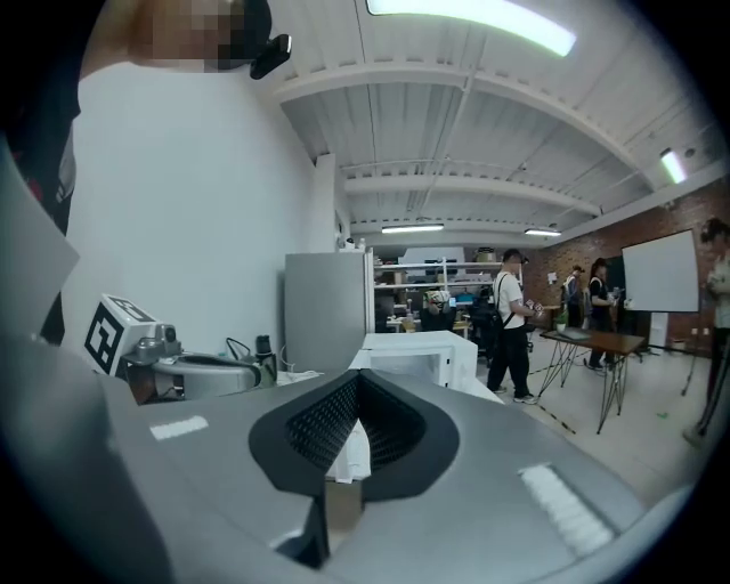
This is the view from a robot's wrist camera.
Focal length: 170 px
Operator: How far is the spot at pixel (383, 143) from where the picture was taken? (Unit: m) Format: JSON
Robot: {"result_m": 1.602}
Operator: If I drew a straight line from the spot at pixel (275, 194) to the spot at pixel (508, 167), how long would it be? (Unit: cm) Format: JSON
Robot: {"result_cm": 284.5}
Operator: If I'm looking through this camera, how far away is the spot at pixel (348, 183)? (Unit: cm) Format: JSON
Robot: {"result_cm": 226.5}
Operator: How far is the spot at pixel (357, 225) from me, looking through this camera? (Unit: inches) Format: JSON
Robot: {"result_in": 149.6}
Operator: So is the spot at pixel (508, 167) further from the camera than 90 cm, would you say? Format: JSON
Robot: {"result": true}
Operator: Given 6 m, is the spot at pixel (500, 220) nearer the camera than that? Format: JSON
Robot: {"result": true}
